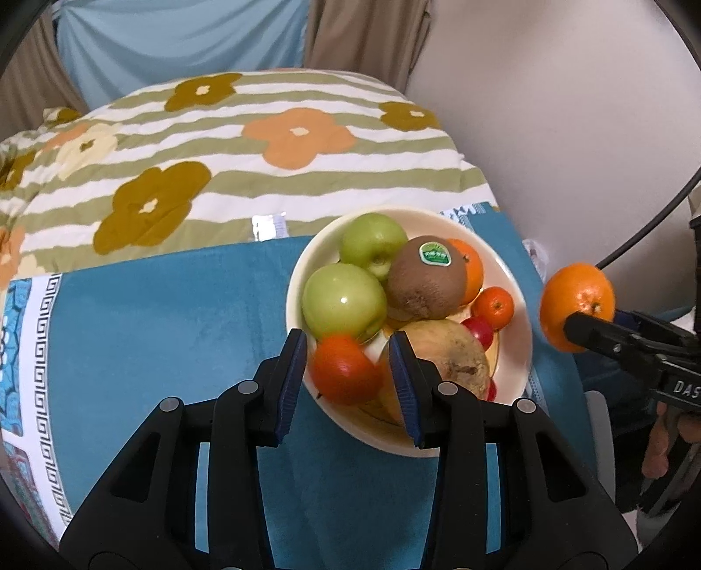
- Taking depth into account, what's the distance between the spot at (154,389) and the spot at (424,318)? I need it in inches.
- 7.6in
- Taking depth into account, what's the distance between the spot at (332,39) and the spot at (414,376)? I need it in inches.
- 51.5in
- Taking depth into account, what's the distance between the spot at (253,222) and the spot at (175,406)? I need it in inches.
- 17.1in
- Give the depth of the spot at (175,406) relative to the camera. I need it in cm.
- 6.2cm
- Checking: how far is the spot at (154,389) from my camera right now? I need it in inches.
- 5.6in
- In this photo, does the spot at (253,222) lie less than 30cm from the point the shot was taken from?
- no
